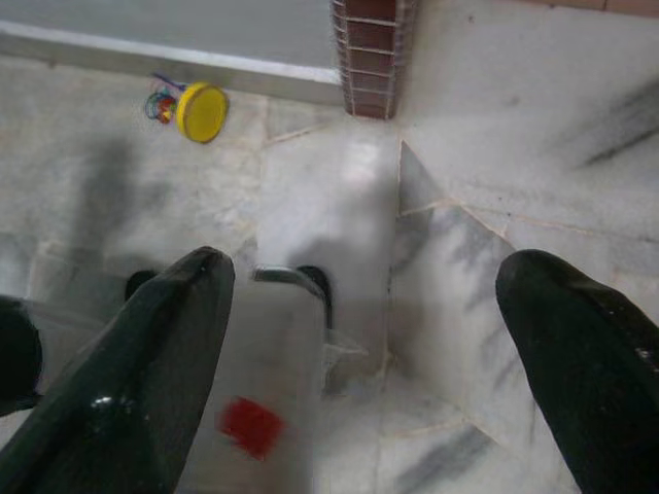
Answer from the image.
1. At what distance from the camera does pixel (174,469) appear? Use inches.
About 2.8 in.
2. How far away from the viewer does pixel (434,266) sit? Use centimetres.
About 61.7 cm.
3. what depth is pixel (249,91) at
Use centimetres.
About 63.6 cm.
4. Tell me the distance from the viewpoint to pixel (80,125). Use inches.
About 26.6 in.
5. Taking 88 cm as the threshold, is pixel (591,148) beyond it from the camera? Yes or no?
No.
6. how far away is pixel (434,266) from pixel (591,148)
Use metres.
About 0.280 m.
